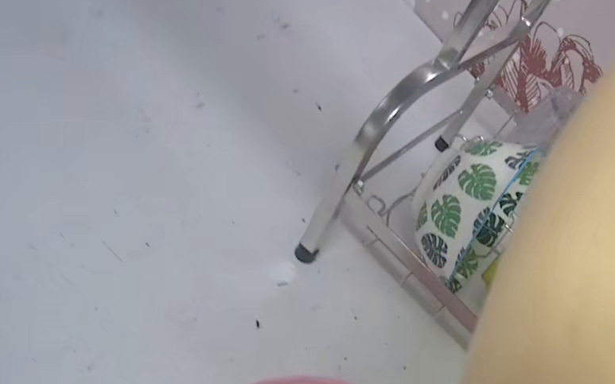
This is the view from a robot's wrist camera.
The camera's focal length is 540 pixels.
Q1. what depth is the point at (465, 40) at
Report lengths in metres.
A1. The distance from the camera to the point at (465, 40) is 0.348 metres.

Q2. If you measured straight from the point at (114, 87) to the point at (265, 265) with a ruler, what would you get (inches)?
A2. As the crow flies, the point at (114, 87) to the point at (265, 265) is 6.6 inches.

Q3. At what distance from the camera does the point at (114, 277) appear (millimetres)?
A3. From the lens, the point at (114, 277) is about 362 millimetres away.

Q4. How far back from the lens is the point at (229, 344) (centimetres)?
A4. The camera sees the point at (229, 344) at a depth of 35.6 centimetres.

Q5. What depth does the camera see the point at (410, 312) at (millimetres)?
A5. The distance from the camera to the point at (410, 312) is 422 millimetres.

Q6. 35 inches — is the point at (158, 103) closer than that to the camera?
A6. Yes

